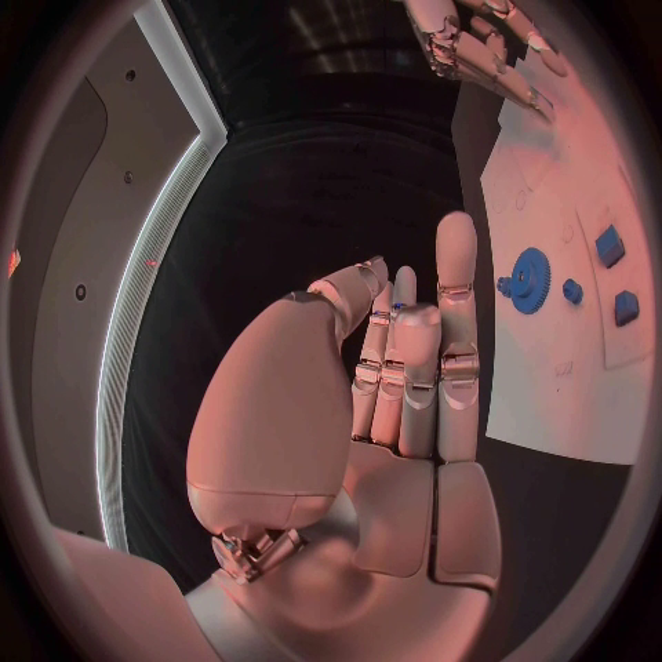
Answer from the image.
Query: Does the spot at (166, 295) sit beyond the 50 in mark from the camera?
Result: No
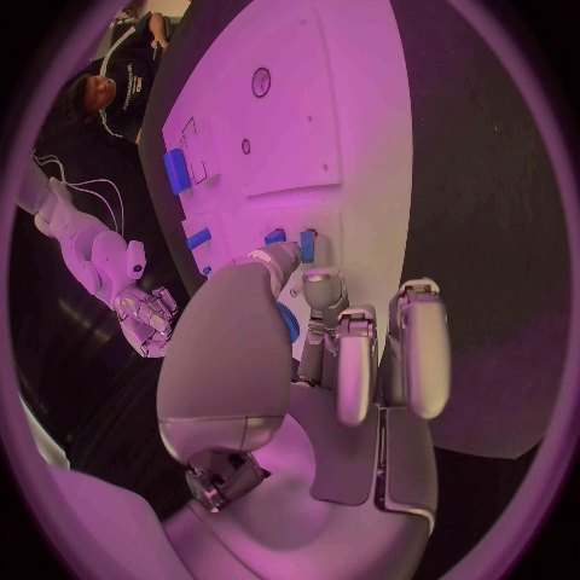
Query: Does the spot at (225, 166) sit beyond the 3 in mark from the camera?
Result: Yes
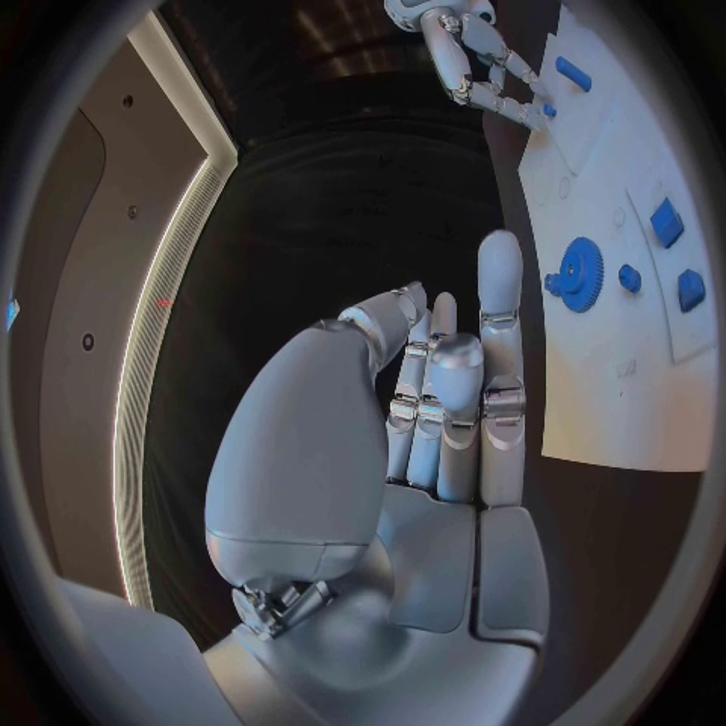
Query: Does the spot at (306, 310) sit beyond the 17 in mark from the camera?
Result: Yes
